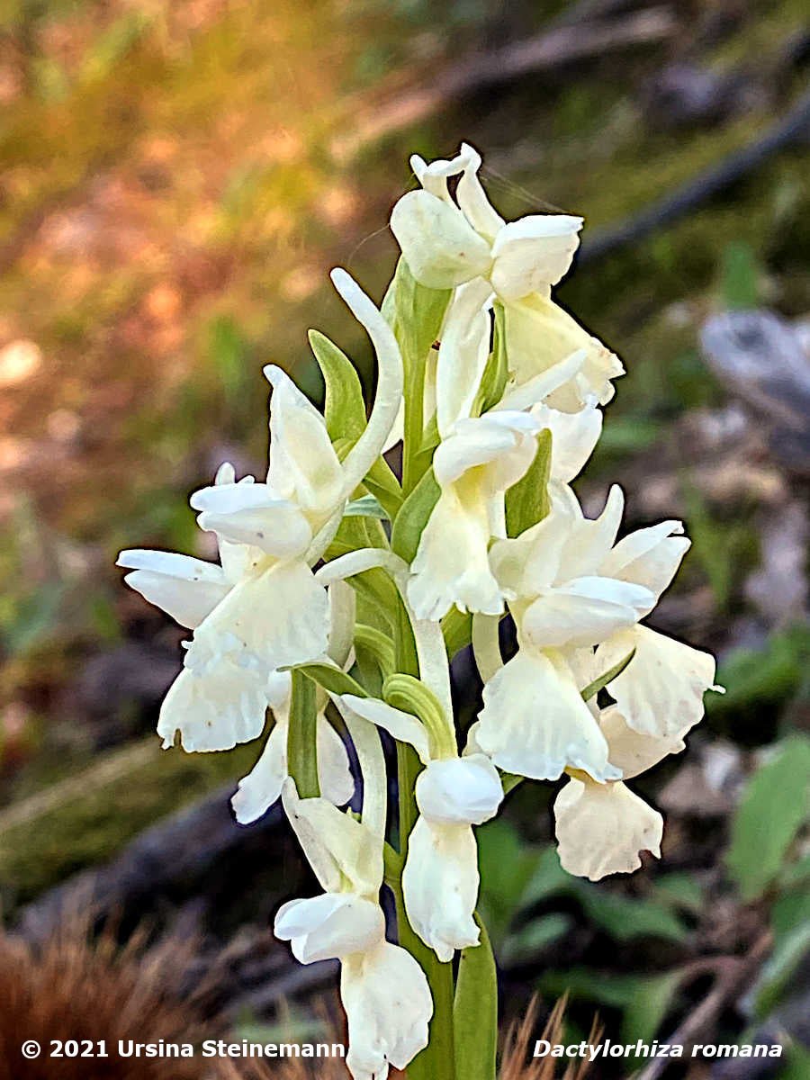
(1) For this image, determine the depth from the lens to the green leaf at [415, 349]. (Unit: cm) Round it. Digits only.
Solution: 12
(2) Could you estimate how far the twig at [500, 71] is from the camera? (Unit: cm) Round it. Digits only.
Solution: 41
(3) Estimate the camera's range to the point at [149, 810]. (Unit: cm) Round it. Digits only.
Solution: 23
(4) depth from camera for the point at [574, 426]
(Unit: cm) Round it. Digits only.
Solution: 13
